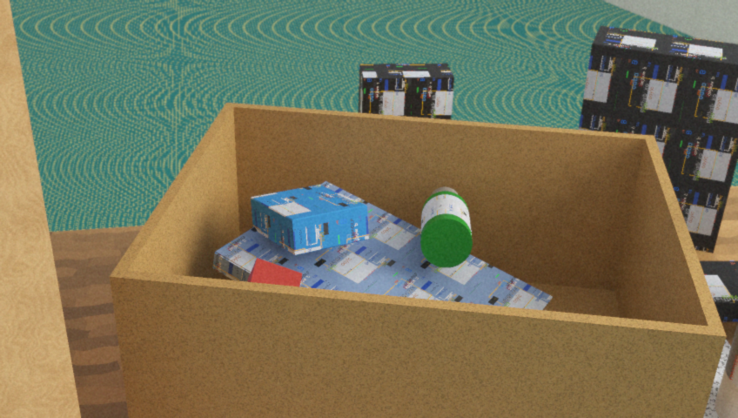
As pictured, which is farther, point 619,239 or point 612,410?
point 619,239

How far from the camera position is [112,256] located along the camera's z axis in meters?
0.93

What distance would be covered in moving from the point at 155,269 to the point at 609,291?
1.516 ft

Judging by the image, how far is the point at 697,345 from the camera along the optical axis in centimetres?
56.8

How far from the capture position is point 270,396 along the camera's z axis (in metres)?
0.63

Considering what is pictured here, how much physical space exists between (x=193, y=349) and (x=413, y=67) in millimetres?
424

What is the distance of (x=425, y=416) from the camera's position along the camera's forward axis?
0.62 meters

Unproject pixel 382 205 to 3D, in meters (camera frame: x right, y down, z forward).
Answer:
(0.013, -0.003, 0.882)

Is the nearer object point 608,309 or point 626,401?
point 626,401

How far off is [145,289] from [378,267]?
222 millimetres

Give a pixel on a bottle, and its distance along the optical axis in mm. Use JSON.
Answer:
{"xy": [446, 229], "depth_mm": 731}

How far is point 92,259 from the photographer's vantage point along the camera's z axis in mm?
926

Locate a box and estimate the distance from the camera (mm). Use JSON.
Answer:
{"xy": [673, 110], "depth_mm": 914}

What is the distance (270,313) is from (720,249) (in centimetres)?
58.9

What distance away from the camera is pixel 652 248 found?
0.75 meters

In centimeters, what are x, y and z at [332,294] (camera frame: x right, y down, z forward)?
(-2.4, 5.6, 58.8)

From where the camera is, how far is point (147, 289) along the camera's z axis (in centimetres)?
60.0

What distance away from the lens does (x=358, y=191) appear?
2.877ft

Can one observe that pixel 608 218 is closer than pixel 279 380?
No
